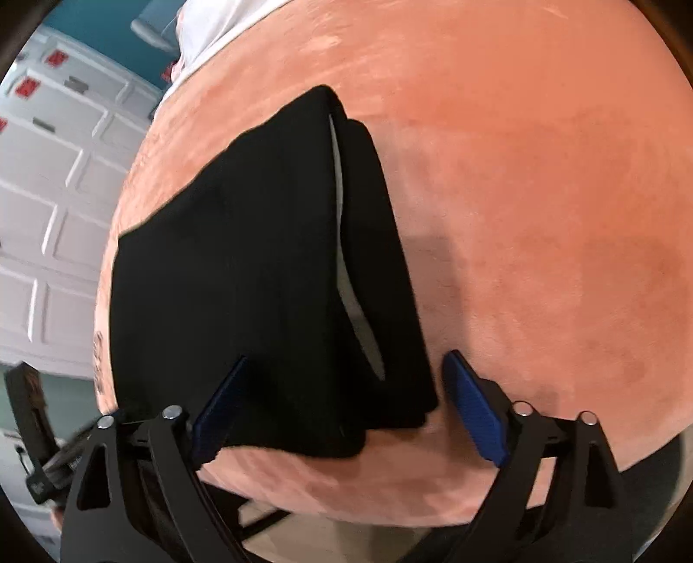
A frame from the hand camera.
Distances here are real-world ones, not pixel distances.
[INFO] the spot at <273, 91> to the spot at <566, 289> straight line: 363 mm
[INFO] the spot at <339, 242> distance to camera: 134 mm
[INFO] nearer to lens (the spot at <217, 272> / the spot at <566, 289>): the spot at <566, 289>
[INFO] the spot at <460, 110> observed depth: 143 mm
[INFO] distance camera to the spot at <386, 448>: 118 mm
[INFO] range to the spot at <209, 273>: 178 mm
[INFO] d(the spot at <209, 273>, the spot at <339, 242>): 107 mm
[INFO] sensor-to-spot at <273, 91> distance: 270 mm
